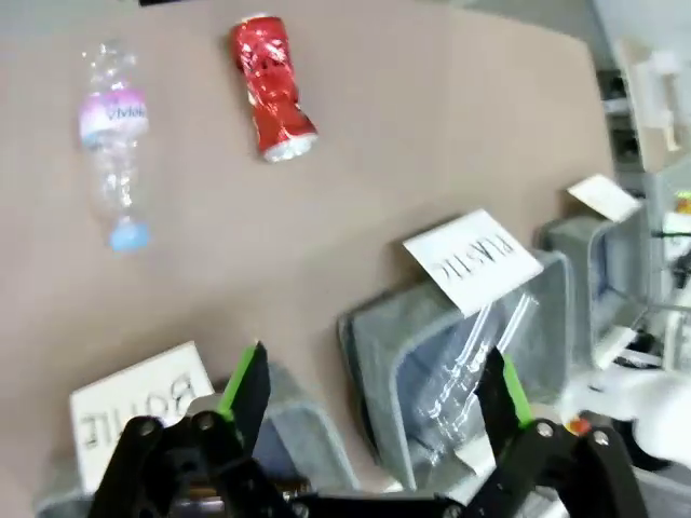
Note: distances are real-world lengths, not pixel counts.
Q1. Compute the norm of the vector from the spot at (279, 183) to the spot at (484, 241).
A1. 7.3 in

Q2. Give me the depth of the spot at (279, 183).
A2. 11.7 in

Q3. What's the depth of the spot at (484, 241) in this frame?
A3. 13.3 in

Q4. Which is farther out, the spot at (81, 264) or the spot at (289, 274)?
A4. the spot at (289, 274)

Q5. Compute the depth of the spot at (35, 323) in camera coordinates.
A5. 7.6 in

Q6. Depth to the spot at (141, 175), please.
A6. 9.2 in

Q7. Please tell me the depth of the spot at (138, 39) as seen from the camera.
A7. 8.7 in

